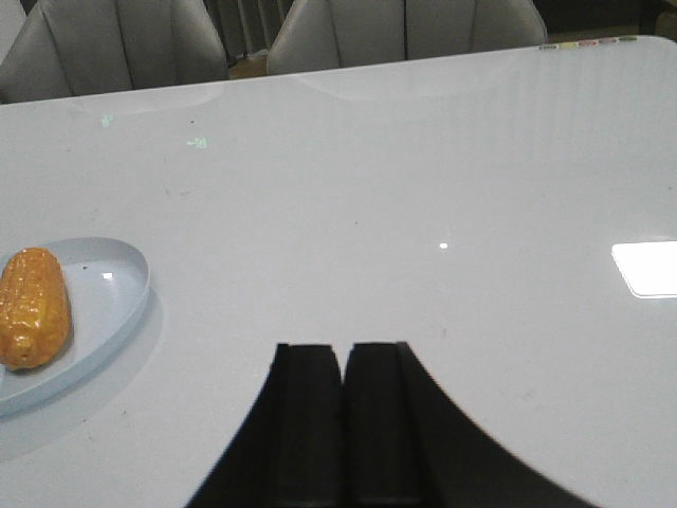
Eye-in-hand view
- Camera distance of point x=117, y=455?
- Around 11.2 inches
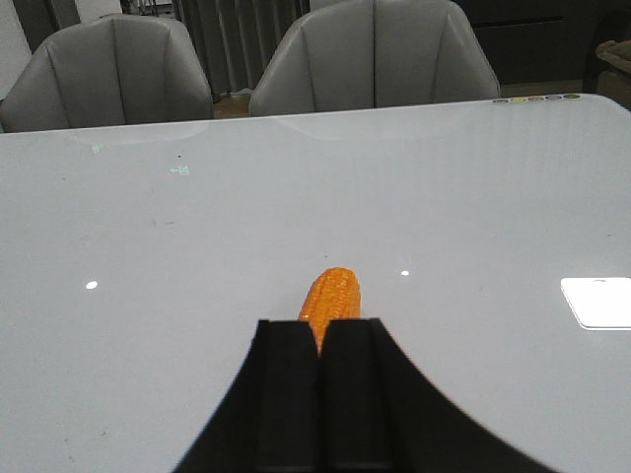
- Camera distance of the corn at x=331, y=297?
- Around 13.1 inches
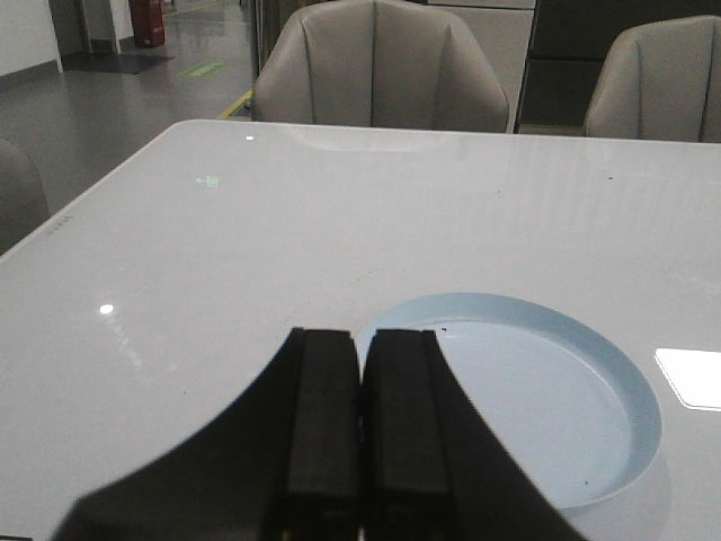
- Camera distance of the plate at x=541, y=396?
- Around 13.9 inches
